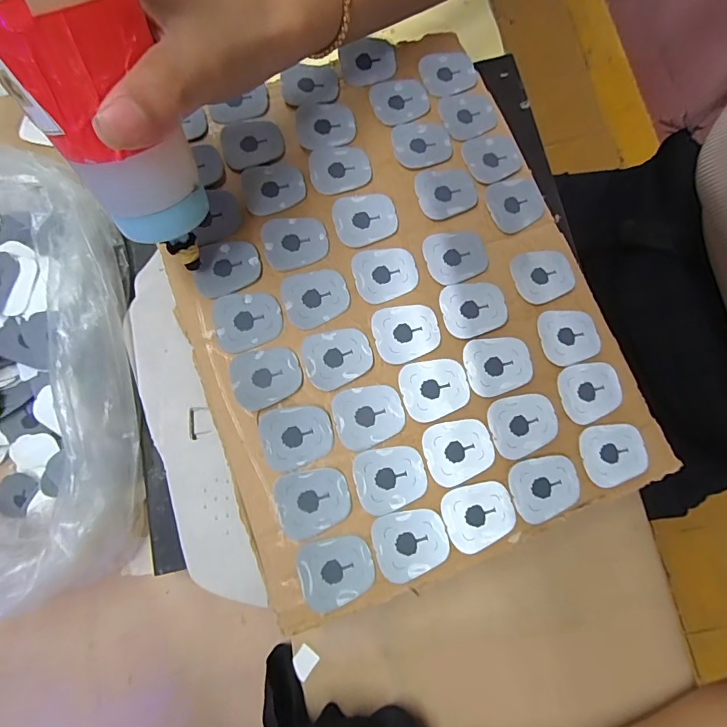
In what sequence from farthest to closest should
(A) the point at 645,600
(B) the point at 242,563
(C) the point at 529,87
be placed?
(C) the point at 529,87 → (A) the point at 645,600 → (B) the point at 242,563

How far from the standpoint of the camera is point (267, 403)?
239 millimetres

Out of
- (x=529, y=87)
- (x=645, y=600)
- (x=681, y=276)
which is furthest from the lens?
(x=529, y=87)

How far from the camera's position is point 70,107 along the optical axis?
0.15m

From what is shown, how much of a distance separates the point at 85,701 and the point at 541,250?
41.6cm

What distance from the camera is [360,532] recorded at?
0.749 ft

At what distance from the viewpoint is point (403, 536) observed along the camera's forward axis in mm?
228

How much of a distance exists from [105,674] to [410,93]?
0.44 m

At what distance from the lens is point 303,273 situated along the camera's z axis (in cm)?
25.7

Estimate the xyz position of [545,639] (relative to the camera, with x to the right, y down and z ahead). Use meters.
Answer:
(0.113, 0.172, 0.266)

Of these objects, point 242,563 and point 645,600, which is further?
point 645,600

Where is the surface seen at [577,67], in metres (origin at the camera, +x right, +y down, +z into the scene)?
(0.588, -0.812, 1.176)

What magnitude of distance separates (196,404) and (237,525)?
0.07m

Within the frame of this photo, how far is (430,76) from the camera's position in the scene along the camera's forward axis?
298mm

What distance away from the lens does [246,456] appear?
23.6cm

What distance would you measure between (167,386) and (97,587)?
157 mm

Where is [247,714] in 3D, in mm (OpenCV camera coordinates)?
(-72, 220, 268)

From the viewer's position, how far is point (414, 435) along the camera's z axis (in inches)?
9.40

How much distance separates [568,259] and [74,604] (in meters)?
0.40

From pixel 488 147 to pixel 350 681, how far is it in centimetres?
35.7

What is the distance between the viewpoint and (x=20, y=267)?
282mm

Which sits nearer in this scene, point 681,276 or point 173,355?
point 173,355

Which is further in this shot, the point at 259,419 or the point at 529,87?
the point at 529,87
